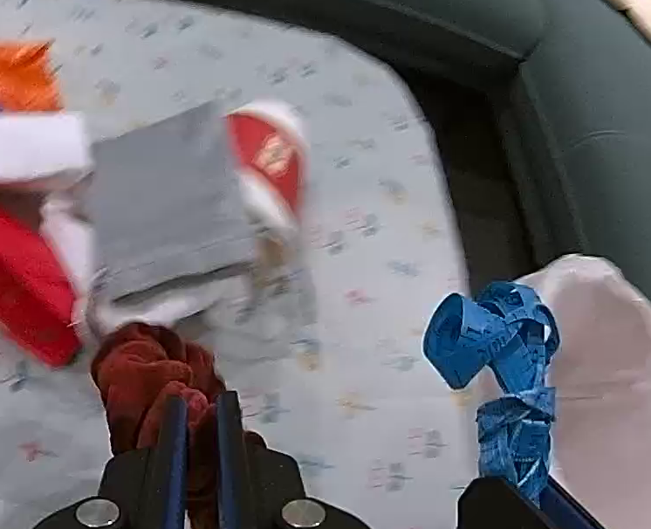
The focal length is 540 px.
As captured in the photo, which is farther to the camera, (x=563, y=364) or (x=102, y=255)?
(x=563, y=364)

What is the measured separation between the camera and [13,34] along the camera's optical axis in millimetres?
295

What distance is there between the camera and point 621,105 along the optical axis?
0.763m

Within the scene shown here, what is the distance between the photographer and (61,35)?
311 millimetres

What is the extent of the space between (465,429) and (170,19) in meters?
0.344

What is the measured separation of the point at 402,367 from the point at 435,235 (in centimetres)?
10.2

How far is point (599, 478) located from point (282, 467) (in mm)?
473

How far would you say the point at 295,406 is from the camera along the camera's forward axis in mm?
264

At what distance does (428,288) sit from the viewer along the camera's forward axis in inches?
13.21

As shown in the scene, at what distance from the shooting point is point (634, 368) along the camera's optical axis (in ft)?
1.413

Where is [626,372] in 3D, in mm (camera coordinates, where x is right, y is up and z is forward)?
(285, -95, 437)

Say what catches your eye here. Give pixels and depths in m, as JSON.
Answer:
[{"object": "dark red velvet scrunchie", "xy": [152, 378], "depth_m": 0.129}]

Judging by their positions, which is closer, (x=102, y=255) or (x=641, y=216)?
(x=102, y=255)

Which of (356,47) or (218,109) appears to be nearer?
(218,109)

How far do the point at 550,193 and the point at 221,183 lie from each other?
27.01 inches

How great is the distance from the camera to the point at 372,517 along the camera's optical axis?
0.833 ft

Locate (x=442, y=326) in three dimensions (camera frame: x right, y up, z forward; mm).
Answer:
(31, -16, 139)

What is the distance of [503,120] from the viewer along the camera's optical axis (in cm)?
96.2
